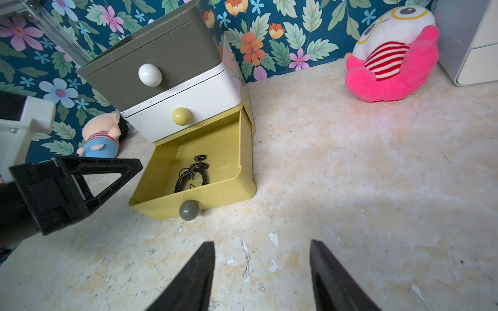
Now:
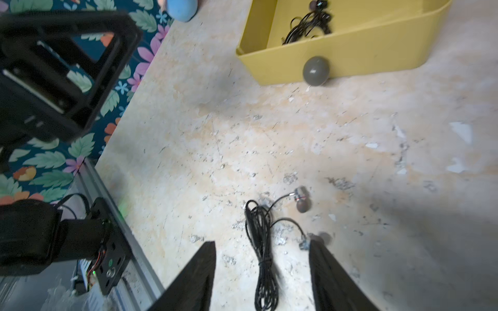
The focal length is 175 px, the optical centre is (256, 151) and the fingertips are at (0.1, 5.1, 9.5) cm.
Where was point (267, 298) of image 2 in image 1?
out of view
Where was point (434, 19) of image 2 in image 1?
[238, 179]
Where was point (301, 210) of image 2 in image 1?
out of view
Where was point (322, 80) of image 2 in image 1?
[195, 215]
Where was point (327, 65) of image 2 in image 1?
[197, 205]
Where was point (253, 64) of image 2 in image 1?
[144, 209]
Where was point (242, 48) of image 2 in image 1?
[134, 199]
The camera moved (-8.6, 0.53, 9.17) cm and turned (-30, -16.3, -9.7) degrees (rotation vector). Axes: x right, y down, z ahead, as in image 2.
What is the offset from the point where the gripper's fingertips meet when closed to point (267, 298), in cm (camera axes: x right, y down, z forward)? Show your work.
In image 1: out of view, so can't triangulate
Estimated depth ≈ 15.9 cm
Right of the camera ≈ 0.9 cm
Down from the camera ≈ 12.5 cm
From the fingertips = (right, down, depth) − fingertips = (0.9, 12.5, 15.9) − (0.1, 5.1, 9.5) = (0.8, 7.4, 6.4) cm
Between the fingers? no
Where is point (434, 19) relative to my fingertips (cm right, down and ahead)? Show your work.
In image 1: (238, 179)
Lens distortion: small
With the camera's turn undone = (238, 179) rotated by (30, 16.3, 9.7) degrees = (293, 85)
Parallax in x = 293 − 434 = -141 px
Pixels from centre = 293 − 256 = 37 px
Depth = (focal length × move right − pixels from centre × move ahead) ÷ parallax = (175 × (-8.6) − 37 × 9.17) ÷ (-141) = (-1505 − 339.29) ÷ (-141) = -1844.29 ÷ (-141) = 13.1 cm
Right of the camera ≈ 13.4 cm
Down from the camera ≈ -9.3 cm
From the fingertips = (right, down, depth) − fingertips = (13.4, -9.3, 13.1) − (0.1, 5.1, 9.5) = (13.3, -14.4, 3.6) cm
Between the fingers? no
